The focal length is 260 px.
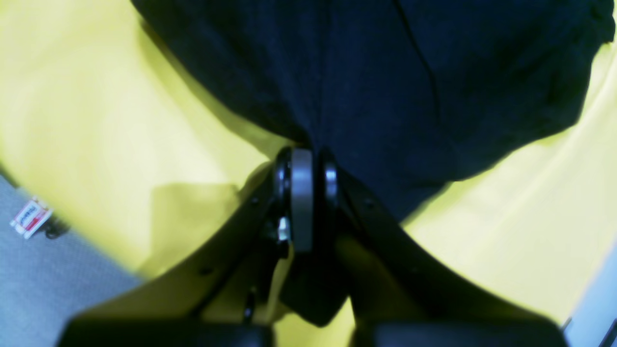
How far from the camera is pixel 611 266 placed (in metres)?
0.33

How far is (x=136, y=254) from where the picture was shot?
13.6 cm

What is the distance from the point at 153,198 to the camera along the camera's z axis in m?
0.13

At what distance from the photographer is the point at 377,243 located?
66mm

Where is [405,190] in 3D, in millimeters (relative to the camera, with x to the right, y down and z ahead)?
(60, 10, 166)

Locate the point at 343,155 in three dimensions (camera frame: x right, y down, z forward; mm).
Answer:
(20, -10, 152)

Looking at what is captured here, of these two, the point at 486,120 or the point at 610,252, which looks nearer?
the point at 486,120

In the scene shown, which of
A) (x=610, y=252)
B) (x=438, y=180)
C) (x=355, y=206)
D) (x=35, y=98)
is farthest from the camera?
(x=610, y=252)

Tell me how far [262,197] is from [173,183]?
0.241ft

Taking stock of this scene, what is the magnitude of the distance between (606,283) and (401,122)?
0.40 meters

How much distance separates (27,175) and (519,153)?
32.0 centimetres

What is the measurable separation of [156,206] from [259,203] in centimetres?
8.1

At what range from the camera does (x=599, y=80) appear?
0.25 m

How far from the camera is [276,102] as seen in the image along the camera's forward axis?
12.6cm

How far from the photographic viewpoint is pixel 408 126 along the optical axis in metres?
0.16

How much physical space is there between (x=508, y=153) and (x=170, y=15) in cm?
24.0

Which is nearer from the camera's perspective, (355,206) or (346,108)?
(355,206)

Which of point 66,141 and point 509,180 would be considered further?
point 509,180

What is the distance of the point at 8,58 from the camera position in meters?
0.10

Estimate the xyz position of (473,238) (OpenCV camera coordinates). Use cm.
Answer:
(13.7, 5.4, 22.0)

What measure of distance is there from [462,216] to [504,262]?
7.9 centimetres

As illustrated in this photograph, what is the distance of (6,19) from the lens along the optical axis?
10.1 cm

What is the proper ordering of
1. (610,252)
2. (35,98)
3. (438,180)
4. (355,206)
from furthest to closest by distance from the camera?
(610,252) → (438,180) → (35,98) → (355,206)
